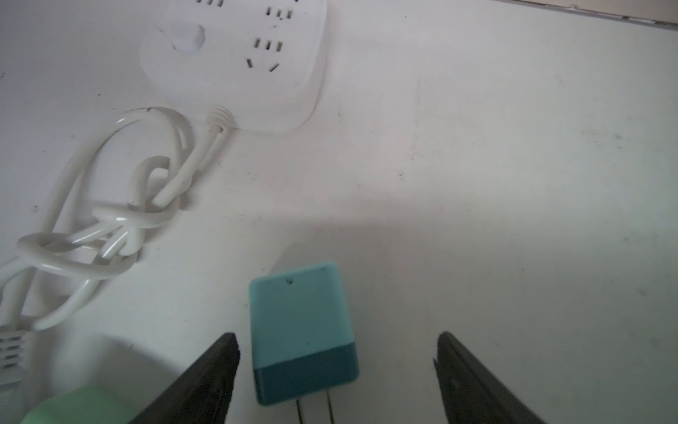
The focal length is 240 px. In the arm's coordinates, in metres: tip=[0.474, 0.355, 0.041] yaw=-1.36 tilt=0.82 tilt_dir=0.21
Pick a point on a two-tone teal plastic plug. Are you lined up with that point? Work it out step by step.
Two-tone teal plastic plug: at (303, 330)
Spot straight below the gripper: (335, 344)
Offset right in the image ≈ -0.012 m
Offset up in the image ≈ 0.005 m
Image right, in the arm's axes = (cos(yaw), sin(yaw)) = (cos(-1.36), sin(-1.36)) = (0.209, -0.978)
Image up, in the arm's axes = (-sin(yaw), cos(yaw)) = (0.978, 0.209)
Move = offset right × image right + offset up × image up = -0.012 × (0.209, -0.978) + 0.005 × (0.978, 0.209) = (0.002, 0.013) m
Goal = tip + move = (0.474, 0.355) + (0.002, 0.013) = (0.476, 0.368) m
Distance to move = √(0.002² + 0.013²) = 0.013 m
Lined up (within 0.02 m)? 0.013 < 0.02, so yes
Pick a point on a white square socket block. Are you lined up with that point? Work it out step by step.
White square socket block: at (235, 66)
Spot straight below the gripper: (335, 344)
Offset right in the image ≈ -0.054 m
Offset up in the image ≈ 0.128 m
Image right, in the arm's axes = (cos(yaw), sin(yaw)) = (cos(-1.36), sin(-1.36)) = (0.209, -0.978)
Image up, in the arm's axes = (-sin(yaw), cos(yaw)) = (0.978, 0.209)
Move = offset right × image right + offset up × image up = -0.054 × (0.209, -0.978) + 0.128 × (0.978, 0.209) = (0.114, 0.080) m
Goal = tip + move = (0.474, 0.355) + (0.114, 0.080) = (0.588, 0.435) m
Distance to move = √(0.114² + 0.080²) = 0.139 m
Lined up (within 0.02 m)? 0.139 ≥ 0.02, so no
